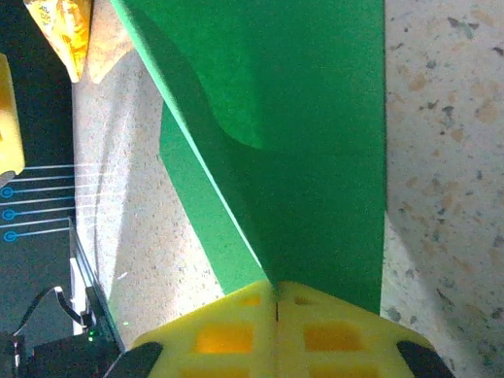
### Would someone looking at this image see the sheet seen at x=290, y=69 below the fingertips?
No.

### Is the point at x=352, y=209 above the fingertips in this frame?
Yes.

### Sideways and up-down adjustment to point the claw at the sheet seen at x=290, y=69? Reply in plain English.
You'd go 0.3 centimetres right and 5.1 centimetres up.

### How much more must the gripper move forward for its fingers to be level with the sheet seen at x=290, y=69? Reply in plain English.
Estimated 2.5 centimetres.

